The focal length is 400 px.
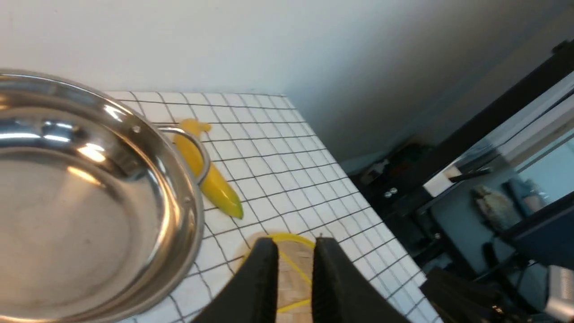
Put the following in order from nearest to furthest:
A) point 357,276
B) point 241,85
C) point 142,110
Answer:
point 357,276 → point 142,110 → point 241,85

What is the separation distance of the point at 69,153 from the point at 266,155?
1.036ft

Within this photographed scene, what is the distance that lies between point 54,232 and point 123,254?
0.063m

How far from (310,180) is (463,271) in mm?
535

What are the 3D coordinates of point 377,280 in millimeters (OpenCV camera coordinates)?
(145, 187, 668)

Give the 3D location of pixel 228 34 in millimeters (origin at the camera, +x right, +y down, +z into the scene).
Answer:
(-85, -186, 571)

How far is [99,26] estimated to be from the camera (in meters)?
0.436

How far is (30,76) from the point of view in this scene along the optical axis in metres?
0.374

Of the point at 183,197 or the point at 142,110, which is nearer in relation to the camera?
the point at 183,197

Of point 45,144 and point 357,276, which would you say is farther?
point 45,144

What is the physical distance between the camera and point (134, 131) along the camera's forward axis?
0.452 metres

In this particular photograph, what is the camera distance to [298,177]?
0.700m

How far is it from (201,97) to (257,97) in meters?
0.150

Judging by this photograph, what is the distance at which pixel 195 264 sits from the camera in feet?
1.442

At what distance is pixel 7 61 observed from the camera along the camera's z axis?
1.361ft

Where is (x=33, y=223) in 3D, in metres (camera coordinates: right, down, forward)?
(-0.225, 0.050, 0.359)

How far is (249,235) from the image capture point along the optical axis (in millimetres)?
525

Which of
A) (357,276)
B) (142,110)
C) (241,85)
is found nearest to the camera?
(357,276)

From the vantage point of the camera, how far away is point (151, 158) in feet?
1.493

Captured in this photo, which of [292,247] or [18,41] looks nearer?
[18,41]

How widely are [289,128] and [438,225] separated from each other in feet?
1.645

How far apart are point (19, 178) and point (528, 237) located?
0.939 meters

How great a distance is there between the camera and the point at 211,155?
576mm
